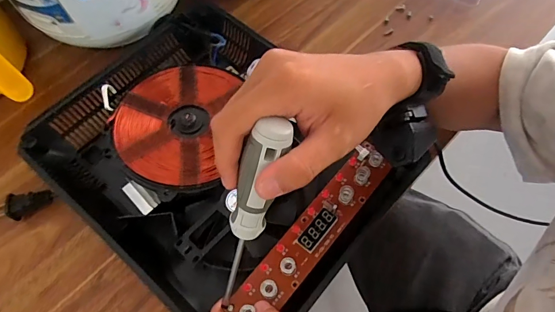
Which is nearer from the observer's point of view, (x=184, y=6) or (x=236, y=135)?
(x=236, y=135)

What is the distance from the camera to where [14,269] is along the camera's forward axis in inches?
15.28

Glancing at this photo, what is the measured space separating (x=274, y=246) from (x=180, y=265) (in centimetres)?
9.6

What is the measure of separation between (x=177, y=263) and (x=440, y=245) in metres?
0.376

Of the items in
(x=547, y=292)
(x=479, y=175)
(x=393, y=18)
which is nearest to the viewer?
(x=547, y=292)

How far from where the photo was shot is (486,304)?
454 millimetres

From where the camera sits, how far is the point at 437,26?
0.507m

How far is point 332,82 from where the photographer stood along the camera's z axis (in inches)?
8.30

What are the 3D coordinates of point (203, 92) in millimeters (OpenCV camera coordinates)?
(-79, -69, 419)

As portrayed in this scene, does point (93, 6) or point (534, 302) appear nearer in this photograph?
point (534, 302)

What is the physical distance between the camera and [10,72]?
445mm

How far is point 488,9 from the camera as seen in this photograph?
1.714ft

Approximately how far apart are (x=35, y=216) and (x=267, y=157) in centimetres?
33.4

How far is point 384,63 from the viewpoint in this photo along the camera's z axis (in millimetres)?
245

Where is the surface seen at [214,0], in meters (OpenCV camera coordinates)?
(-0.086, -0.218, 0.543)

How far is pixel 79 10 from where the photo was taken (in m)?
0.446

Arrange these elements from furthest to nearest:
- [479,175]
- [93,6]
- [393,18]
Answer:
[479,175]
[393,18]
[93,6]

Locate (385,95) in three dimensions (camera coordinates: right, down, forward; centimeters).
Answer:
(7.1, -3.9, 23.7)

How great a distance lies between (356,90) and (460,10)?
1.321ft

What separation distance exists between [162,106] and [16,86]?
7.23 inches

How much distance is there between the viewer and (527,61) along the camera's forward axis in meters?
0.322

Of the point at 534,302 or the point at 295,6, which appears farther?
the point at 295,6

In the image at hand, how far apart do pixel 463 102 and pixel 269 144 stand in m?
0.236
